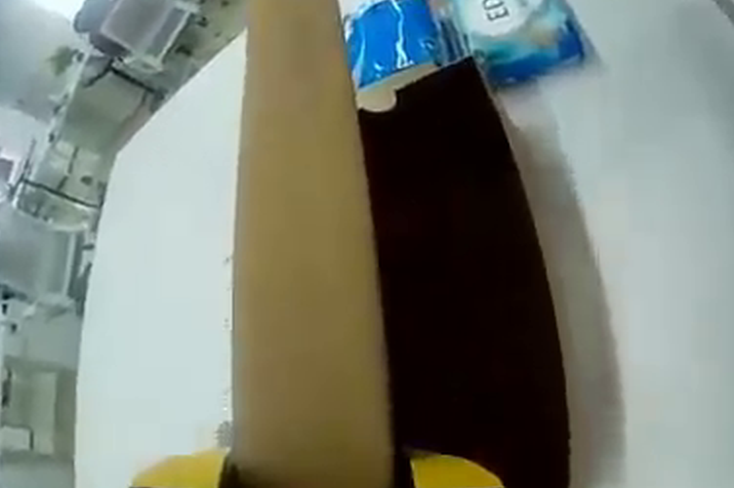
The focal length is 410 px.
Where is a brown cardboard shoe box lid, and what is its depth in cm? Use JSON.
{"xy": [309, 326], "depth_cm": 11.0}
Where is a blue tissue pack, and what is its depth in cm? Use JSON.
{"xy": [477, 18], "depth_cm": 27.0}
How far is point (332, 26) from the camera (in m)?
0.148
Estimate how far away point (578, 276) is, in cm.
23.6
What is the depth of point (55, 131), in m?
2.986
